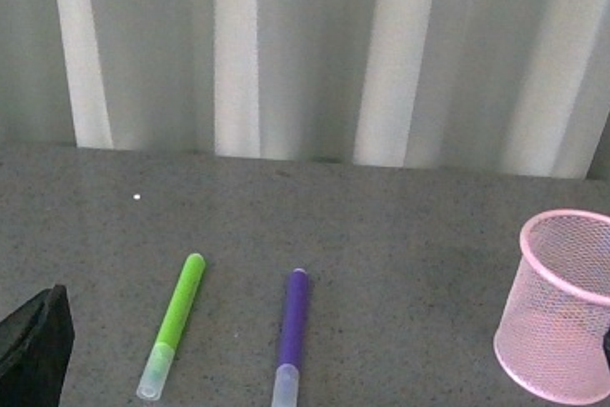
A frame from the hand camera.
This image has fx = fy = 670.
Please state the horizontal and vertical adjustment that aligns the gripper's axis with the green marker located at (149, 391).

8.7 cm left; 26.2 cm down

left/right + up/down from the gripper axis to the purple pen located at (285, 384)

0.0 cm left; 25.9 cm down

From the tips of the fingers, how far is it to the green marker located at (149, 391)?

around 35.4 cm

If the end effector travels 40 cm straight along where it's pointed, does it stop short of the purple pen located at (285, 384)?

no

